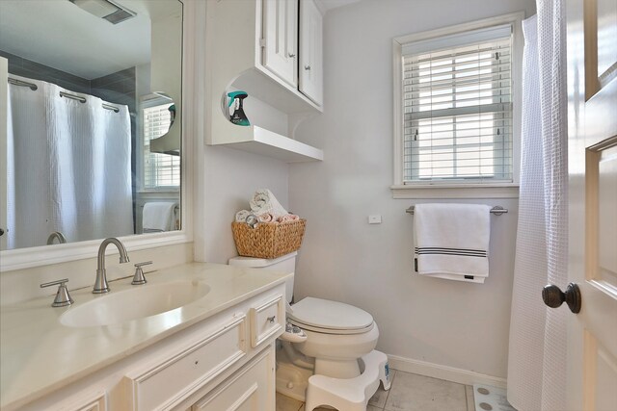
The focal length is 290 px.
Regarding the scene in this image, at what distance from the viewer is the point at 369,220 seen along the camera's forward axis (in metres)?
1.89

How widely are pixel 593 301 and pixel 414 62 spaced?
1.68 m

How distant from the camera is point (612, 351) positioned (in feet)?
1.60

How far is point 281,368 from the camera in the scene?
167 centimetres

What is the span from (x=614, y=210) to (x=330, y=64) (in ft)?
6.02

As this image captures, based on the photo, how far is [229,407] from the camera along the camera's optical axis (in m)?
0.90

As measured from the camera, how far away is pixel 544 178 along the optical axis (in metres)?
1.21

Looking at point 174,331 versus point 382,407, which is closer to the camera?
point 174,331

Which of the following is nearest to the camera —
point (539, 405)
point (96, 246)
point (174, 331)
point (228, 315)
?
point (174, 331)

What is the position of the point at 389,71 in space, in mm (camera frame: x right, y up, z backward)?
(514, 846, -1856)

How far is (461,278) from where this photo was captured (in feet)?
5.31

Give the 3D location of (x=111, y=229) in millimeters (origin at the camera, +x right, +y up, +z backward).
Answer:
(-744, -91, -1109)

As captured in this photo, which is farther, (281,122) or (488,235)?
(281,122)

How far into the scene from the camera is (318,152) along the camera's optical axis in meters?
1.96

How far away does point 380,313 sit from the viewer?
189cm

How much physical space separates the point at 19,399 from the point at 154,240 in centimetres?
85

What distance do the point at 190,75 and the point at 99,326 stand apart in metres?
1.17

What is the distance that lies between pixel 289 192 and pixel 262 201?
57cm

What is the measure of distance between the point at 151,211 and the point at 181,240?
0.19 m

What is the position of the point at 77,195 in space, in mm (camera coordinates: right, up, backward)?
(-798, 33, -1016)

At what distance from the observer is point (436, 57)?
179cm

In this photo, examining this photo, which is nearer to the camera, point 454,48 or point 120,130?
point 120,130

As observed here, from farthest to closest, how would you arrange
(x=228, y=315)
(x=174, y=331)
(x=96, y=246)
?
(x=96, y=246)
(x=228, y=315)
(x=174, y=331)
